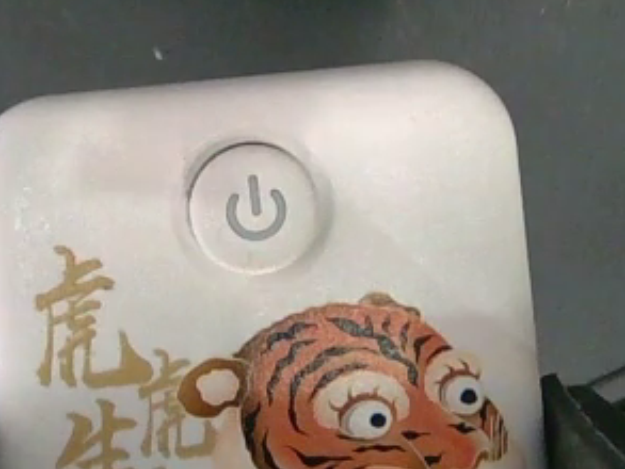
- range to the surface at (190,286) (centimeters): 8.5
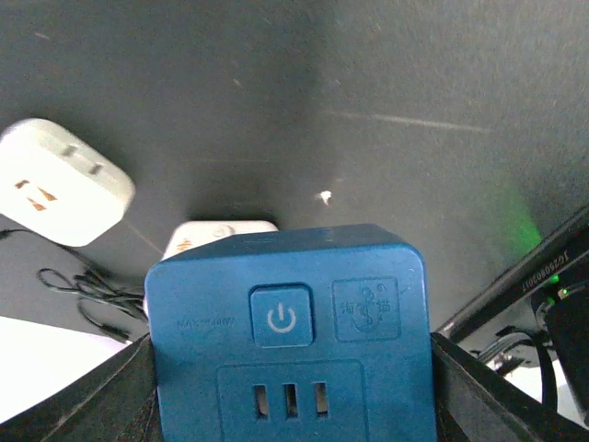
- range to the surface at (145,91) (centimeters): 14.2
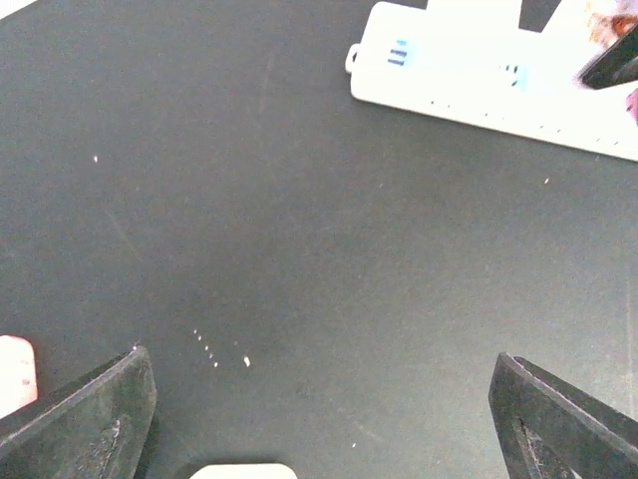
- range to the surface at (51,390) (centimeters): 25.4
